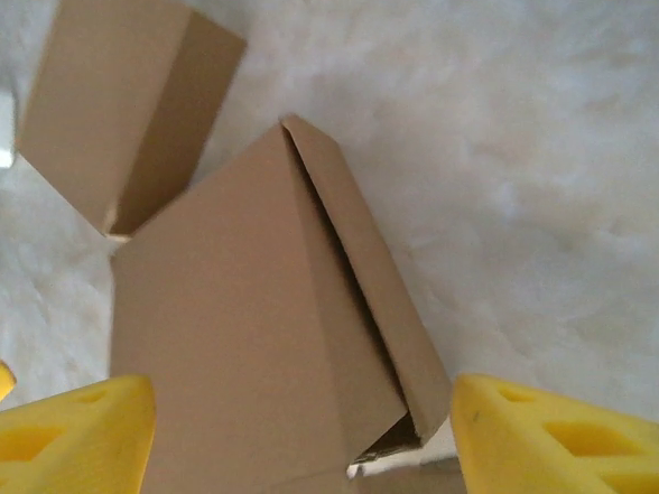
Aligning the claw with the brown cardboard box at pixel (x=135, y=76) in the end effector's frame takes 10.3 centimeters left and 3.9 centimeters up.
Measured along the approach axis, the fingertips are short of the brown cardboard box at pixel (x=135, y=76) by 22.1 centimeters.
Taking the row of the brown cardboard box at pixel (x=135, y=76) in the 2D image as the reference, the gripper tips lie below it.
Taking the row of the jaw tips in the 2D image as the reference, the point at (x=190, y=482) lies below it.
